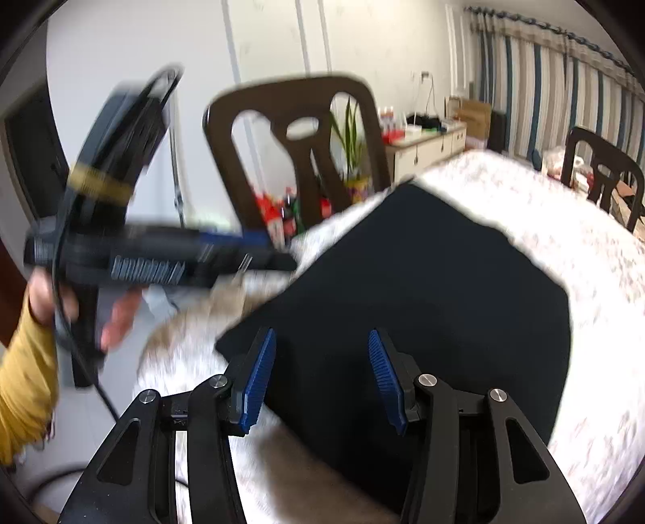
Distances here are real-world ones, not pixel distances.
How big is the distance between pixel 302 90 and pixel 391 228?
0.395 metres

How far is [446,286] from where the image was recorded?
0.514ft

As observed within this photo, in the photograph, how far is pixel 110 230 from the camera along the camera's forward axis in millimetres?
101

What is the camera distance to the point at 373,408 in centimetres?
11.1

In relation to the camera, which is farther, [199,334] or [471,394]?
[199,334]

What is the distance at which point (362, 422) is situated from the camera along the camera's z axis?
106 mm

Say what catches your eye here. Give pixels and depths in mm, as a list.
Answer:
- pants (427, 290): 156 mm

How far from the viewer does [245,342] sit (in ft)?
0.482

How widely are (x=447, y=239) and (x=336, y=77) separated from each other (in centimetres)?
47.1

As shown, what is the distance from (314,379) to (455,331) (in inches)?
3.51

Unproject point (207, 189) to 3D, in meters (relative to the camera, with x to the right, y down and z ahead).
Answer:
(-0.558, -0.410, 1.119)

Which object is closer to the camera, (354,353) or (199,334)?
(354,353)

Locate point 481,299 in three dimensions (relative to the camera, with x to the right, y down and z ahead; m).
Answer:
(0.113, 0.020, 0.146)

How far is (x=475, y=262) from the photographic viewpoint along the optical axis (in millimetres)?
168

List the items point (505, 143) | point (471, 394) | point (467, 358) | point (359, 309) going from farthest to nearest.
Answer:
point (505, 143), point (359, 309), point (467, 358), point (471, 394)

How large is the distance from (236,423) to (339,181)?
543 millimetres

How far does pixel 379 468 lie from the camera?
0.290 ft

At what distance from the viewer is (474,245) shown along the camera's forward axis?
0.589 feet
